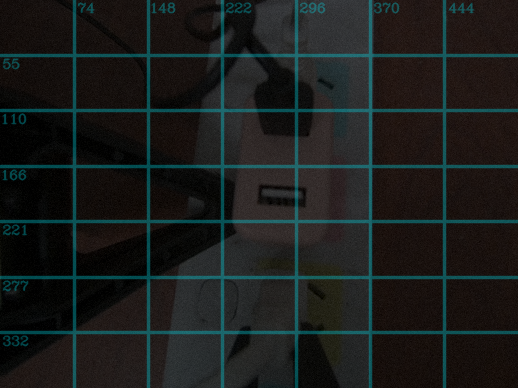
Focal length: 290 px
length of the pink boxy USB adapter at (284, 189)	3.5 cm.
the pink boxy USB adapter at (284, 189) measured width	2.4 cm.
